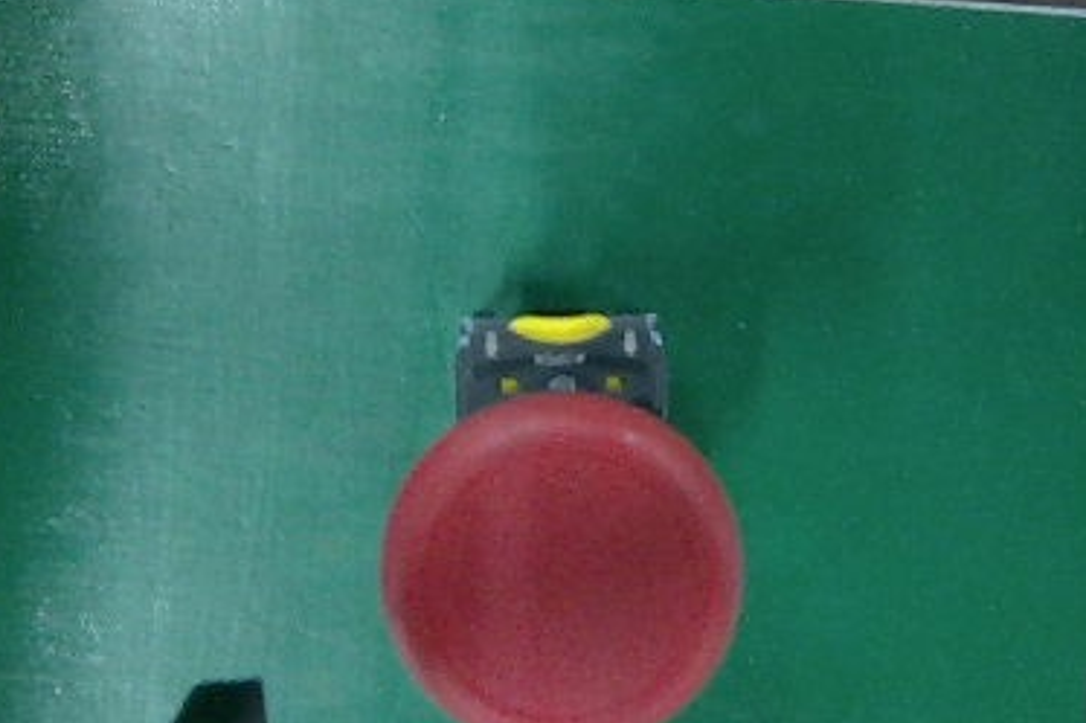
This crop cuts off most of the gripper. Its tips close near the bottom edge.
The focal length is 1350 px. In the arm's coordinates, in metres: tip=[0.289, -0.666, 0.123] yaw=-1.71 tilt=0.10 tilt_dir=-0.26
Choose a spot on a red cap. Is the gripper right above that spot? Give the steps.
Red cap: at (558, 550)
Where the gripper would land: (656, 642)
Gap right in the picture ≈ -0.013 m
Gap up in the picture ≈ 0.012 m
Picture right, in the arm's axes = (cos(yaw), sin(yaw)) = (cos(-1.71), sin(-1.71)) = (-0.139, -0.990)
Picture up, in the arm's axes = (-sin(yaw), cos(yaw)) = (0.990, -0.139)
Move = gap right × picture right + gap up × picture up = -0.013 × (-0.139, -0.990) + 0.012 × (0.990, -0.139) = (0.014, 0.011) m
Goal = tip + move = (0.289, -0.666) + (0.014, 0.011) = (0.303, -0.655) m
Length of the move = √(0.014² + 0.011²) = 0.018 m
Lined up (within 0.02 m)? 0.018 < 0.02, so yes
